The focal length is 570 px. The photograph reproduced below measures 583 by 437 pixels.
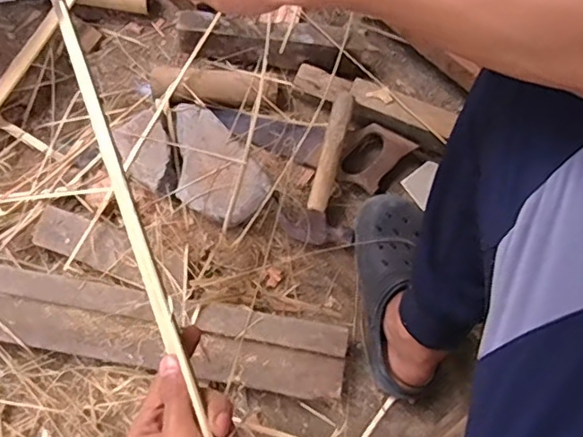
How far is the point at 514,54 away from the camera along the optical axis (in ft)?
1.19

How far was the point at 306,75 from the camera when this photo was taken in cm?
84.9

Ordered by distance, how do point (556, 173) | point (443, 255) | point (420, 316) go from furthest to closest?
point (420, 316)
point (443, 255)
point (556, 173)

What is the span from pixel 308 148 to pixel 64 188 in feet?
1.21

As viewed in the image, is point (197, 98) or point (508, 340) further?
point (197, 98)

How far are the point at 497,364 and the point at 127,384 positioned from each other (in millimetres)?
544

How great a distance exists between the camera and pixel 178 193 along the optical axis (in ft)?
2.58

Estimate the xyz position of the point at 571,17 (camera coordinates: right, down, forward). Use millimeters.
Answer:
(156, -112, 328)

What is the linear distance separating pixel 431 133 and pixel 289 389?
40.7 centimetres

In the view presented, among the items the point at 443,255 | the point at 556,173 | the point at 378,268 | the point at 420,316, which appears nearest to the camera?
the point at 556,173

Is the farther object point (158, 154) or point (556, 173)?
point (158, 154)

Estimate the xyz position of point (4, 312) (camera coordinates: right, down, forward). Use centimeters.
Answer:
(-39.8, 13.1, 76.2)

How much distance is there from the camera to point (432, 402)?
31.58 inches

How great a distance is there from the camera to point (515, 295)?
42.6cm

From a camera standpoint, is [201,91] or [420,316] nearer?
[420,316]

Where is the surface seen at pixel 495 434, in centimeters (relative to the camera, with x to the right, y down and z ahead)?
(14.8, 15.8, 43.0)

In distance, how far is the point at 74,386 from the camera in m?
0.80

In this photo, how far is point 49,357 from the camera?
0.80 meters

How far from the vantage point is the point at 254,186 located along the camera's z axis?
30.79 inches

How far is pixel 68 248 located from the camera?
793 millimetres

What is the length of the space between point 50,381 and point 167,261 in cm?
24.3

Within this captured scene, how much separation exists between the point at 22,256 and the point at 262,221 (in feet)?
1.18

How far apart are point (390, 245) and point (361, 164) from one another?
0.15 m
